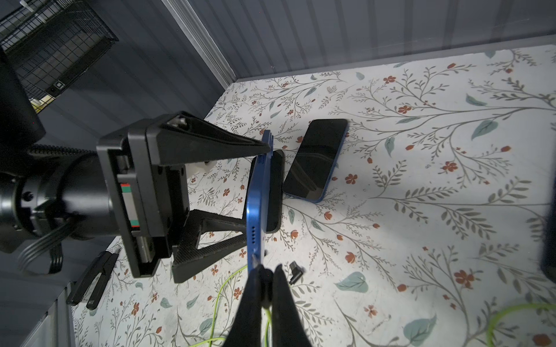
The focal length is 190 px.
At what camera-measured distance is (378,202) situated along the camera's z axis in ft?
0.80

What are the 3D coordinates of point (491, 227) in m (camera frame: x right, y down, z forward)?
(0.211, 0.051, 0.184)

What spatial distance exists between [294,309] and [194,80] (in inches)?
28.36

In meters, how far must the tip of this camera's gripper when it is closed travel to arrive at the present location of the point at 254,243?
0.02

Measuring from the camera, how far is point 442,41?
33.4 cm

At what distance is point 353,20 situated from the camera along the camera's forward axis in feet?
1.25

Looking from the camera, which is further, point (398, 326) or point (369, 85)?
point (369, 85)

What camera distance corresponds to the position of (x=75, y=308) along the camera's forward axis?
0.43 meters

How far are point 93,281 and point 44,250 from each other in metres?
0.43

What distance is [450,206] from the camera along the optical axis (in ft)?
0.68

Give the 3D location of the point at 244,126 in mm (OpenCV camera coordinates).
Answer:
(-62, -103, 490)

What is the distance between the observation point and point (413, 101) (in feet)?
0.97

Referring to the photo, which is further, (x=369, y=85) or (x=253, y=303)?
(x=369, y=85)

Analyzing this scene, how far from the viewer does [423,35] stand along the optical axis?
13.42 inches

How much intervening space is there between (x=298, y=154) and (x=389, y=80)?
200 millimetres

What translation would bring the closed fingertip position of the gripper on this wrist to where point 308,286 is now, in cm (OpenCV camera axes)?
(4.6, 7.9, 13.8)

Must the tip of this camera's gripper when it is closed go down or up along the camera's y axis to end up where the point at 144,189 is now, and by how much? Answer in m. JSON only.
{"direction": "up", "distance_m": 0.040}

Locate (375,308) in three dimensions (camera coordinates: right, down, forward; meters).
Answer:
(0.106, 0.129, 0.194)

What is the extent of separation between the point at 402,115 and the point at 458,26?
0.17 metres

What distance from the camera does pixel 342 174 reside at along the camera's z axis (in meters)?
0.29

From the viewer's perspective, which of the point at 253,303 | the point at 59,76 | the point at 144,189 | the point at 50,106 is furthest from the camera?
the point at 50,106

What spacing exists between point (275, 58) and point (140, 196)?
54.7cm

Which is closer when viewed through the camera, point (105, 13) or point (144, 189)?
point (144, 189)

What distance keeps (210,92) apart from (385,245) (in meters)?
0.68

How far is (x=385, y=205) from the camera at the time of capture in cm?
23.8

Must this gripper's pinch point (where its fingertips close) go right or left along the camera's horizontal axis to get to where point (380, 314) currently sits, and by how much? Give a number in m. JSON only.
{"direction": "right", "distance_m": 0.108}

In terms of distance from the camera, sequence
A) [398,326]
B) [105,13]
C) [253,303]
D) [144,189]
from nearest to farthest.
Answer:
1. [253,303]
2. [144,189]
3. [398,326]
4. [105,13]
